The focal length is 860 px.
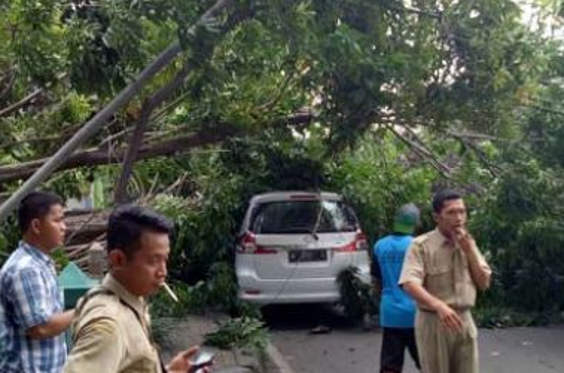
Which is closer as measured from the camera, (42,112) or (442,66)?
(442,66)

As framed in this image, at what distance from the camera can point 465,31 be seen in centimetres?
755

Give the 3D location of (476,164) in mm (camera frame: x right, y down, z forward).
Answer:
(2357, -269, 10427)

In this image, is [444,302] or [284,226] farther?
[284,226]

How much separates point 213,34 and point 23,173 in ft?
10.8

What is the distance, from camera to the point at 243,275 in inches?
405

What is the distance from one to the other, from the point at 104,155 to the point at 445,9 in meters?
3.68

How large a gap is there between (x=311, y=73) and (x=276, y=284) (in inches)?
126

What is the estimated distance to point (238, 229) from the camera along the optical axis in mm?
11151

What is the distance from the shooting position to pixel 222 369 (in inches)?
293

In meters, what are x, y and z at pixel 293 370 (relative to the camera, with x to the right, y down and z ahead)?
(0.11, 1.78, 8.31)

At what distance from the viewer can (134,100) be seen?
8.88 meters

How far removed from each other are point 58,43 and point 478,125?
4.08 metres

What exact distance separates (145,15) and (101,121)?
0.88 m

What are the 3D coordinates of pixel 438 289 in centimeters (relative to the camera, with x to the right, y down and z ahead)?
(96, 63, 529)

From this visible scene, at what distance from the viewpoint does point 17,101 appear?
9.96 meters

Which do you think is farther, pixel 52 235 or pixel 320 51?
pixel 320 51

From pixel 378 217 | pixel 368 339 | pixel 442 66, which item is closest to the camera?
pixel 442 66

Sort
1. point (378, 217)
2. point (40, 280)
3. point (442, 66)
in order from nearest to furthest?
point (40, 280), point (442, 66), point (378, 217)

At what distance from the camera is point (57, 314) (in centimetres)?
375

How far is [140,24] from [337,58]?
61.1 inches

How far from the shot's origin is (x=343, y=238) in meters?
10.4

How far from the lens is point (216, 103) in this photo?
28.2 feet
